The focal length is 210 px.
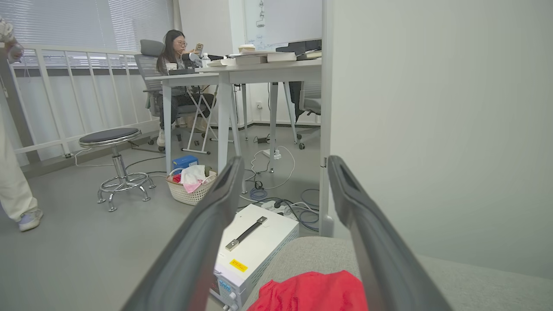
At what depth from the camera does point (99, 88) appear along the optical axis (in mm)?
2167

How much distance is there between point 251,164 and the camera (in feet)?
6.159

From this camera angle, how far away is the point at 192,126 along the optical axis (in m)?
2.260

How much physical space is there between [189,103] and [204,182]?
1.428 meters

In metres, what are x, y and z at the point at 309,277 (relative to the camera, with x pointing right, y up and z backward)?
(0.053, -0.204, -0.330)

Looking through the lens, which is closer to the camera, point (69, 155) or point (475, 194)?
point (475, 194)

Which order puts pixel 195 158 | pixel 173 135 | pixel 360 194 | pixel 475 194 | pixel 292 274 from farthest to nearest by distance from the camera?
pixel 173 135
pixel 195 158
pixel 475 194
pixel 292 274
pixel 360 194

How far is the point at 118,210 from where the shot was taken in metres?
1.257

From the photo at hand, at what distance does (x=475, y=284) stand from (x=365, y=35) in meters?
0.547

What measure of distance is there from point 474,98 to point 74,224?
5.912 ft

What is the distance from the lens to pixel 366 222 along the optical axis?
0.069m

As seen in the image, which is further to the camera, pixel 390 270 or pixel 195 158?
pixel 195 158

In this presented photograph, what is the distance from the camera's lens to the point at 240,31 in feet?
8.802

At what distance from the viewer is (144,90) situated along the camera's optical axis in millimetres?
2237

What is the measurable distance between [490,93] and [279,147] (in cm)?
190.0

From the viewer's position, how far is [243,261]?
65.9 cm

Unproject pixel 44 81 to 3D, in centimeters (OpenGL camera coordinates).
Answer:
(-200.5, 58.8, -171.0)

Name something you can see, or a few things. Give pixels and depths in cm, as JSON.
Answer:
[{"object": "round stool", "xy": [110, 136], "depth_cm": 118.6}, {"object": "white box", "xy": [255, 241], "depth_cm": 73.4}, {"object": "desk", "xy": [259, 69], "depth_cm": 77.0}, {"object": "floor", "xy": [87, 251], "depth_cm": 94.0}, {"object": "person", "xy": [173, 56], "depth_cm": 203.6}]
